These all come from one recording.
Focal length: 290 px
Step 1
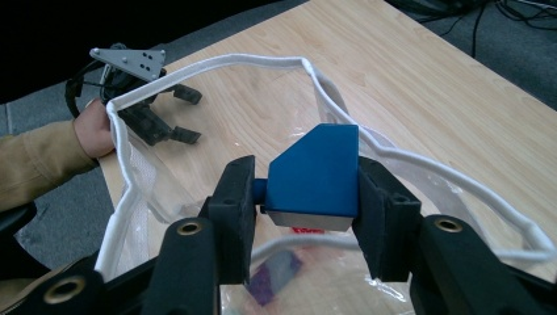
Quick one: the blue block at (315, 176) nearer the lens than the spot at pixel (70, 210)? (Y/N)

Y.

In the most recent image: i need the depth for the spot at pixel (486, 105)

Approx. 41.9 centimetres.

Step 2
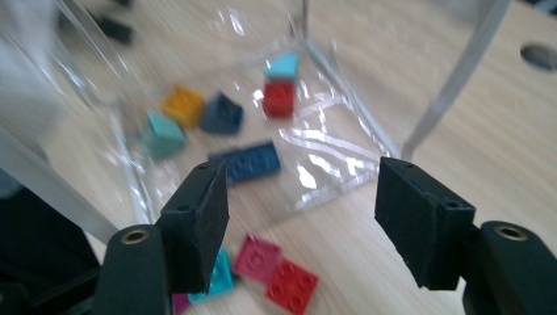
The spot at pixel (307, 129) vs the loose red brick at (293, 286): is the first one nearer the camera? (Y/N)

N.

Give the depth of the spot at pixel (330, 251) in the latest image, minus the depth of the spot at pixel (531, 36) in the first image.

-110.7 centimetres.

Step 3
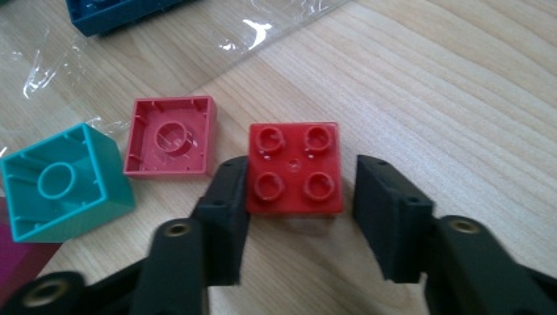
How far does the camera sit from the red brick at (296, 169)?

Approx. 8.7 centimetres.

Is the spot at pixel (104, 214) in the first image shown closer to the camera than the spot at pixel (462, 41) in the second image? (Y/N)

N.

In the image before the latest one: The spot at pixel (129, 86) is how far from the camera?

Approx. 32.7 centimetres.

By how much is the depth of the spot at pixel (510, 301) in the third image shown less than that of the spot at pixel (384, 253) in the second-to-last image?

19.1 centimetres.

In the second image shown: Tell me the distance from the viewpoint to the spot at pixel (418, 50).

Approx. 35.1 centimetres.

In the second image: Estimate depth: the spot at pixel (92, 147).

Approx. 28.8 centimetres.

